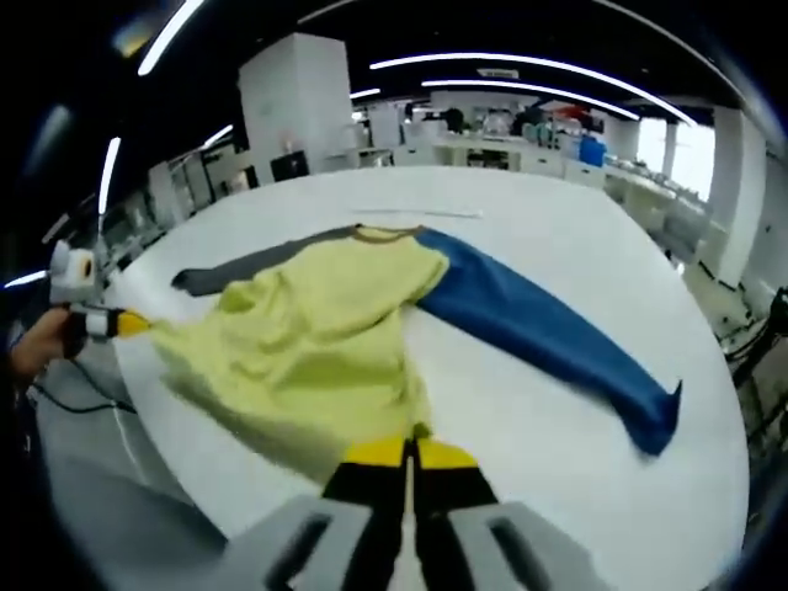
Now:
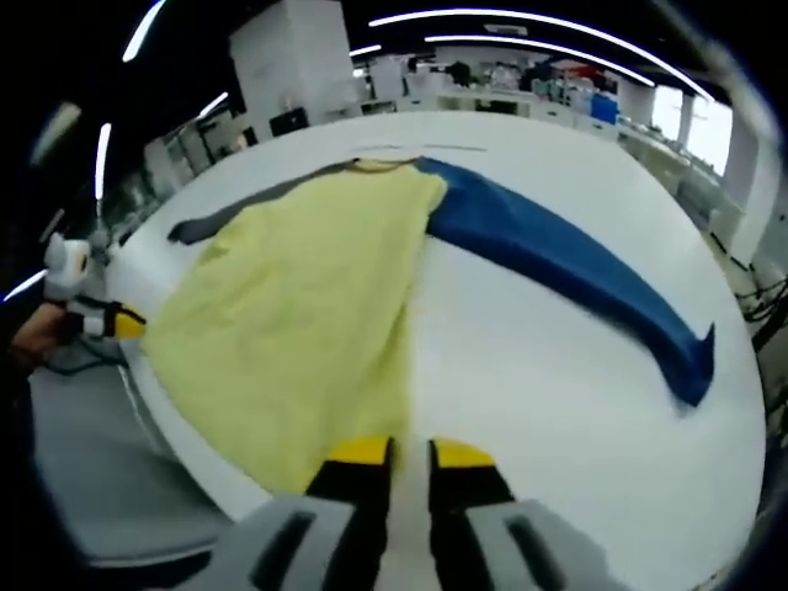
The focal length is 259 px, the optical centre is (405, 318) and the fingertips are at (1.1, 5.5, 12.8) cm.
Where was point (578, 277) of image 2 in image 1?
[552, 350]
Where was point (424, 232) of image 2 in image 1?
[420, 306]
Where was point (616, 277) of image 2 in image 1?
[590, 347]
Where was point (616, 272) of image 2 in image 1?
[588, 340]
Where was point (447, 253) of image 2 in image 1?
[439, 328]
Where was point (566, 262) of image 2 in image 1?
[544, 337]
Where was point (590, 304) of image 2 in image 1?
[563, 375]
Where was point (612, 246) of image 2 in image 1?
[590, 315]
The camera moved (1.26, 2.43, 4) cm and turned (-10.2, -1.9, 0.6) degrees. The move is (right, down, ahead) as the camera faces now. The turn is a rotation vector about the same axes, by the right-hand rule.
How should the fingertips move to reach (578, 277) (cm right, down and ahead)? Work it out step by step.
Match in image 1: (552, 350)
Lens distortion: too large to triangulate
Estimated depth ≈ 16.3 cm
Right of the camera ≈ 13.1 cm
Down from the camera ≈ -3.1 cm
From the fingertips = (right, down, depth) - fingertips = (13.1, -3.1, 16.3) - (1.1, 5.5, 12.8) = (12.0, -8.6, 3.5) cm
Is that point where the fingertips would close? no
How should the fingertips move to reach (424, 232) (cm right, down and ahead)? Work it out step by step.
Match in image 1: (420, 306)
Lens distortion: too large to triangulate
Estimated depth ≈ 21.7 cm
Right of the camera ≈ 1.6 cm
Down from the camera ≈ -7.5 cm
From the fingertips = (right, down, depth) - fingertips = (1.6, -7.5, 21.7) - (1.1, 5.5, 12.8) = (0.5, -13.0, 8.9) cm
Is that point where the fingertips would close? no
